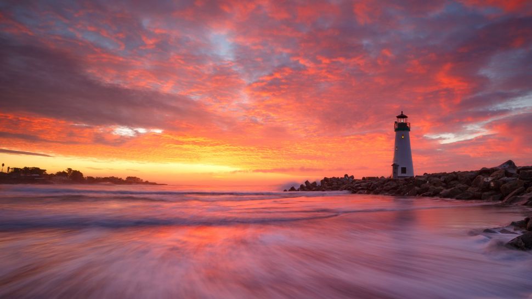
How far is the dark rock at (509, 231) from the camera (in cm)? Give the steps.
Edge pixels: (499, 231), (519, 232)
True span ≈ 28.9 cm
Apparent span = √((519 − 499)² + (232 − 231)²) = 20 px
Focal length ≈ 260 px
Depth = focal length × true span ÷ apparent span = 260 × 28.9 ÷ 20 = 375.7 cm
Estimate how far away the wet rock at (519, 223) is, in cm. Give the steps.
Edge pixels: (509, 225), (530, 219)
True span ≈ 33.0 cm
Apparent span = √((530 − 509)² + (225 − 219)²) = 22 px
Depth = focal length × true span ÷ apparent span = 260 × 33.0 ÷ 22 = 390.0 cm
